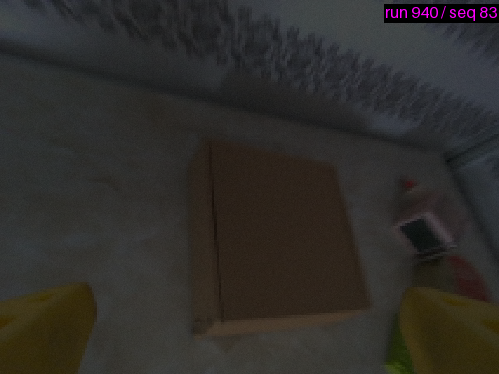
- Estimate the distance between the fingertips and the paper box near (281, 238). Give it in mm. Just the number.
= 167
